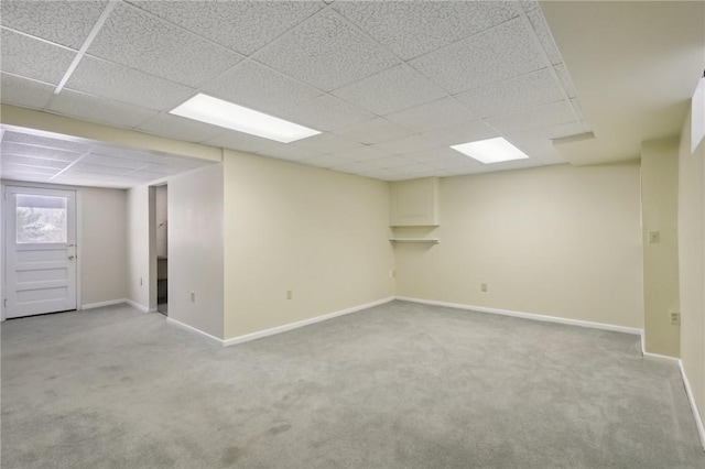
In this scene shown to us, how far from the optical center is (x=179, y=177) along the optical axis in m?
4.87

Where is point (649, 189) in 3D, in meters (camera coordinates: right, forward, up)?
(2.98, 3.48, 0.45)

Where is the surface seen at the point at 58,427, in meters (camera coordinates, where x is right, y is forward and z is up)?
(-1.95, 2.30, -1.28)

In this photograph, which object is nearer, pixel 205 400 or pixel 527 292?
pixel 205 400

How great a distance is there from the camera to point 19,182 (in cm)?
533

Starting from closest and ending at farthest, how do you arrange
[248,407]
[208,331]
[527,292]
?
1. [248,407]
2. [208,331]
3. [527,292]

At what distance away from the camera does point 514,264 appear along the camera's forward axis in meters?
5.23

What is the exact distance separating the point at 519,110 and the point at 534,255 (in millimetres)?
2935

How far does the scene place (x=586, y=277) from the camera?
4.64m

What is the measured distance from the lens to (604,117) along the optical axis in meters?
2.81

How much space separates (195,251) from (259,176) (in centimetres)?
129

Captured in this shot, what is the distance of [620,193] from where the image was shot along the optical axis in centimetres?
440

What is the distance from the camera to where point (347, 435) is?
2184mm

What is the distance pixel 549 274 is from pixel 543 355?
173 cm

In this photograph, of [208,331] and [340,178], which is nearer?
[208,331]

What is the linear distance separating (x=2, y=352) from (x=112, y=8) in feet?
14.0

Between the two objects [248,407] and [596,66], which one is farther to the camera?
[248,407]

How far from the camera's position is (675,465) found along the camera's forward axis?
189 centimetres

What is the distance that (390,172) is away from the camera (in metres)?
5.49

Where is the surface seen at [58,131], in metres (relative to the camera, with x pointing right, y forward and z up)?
(-2.41, 2.83, 0.84)

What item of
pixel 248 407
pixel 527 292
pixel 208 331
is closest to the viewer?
pixel 248 407

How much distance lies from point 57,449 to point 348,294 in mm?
3933

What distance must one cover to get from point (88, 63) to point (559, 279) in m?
5.49
